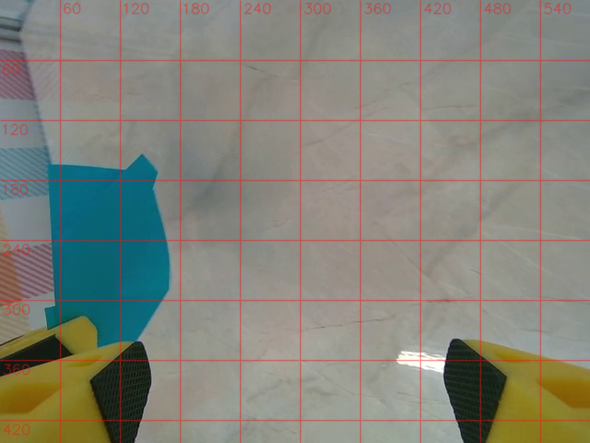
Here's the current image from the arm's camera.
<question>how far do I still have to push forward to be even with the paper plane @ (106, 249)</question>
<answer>159 mm.</answer>
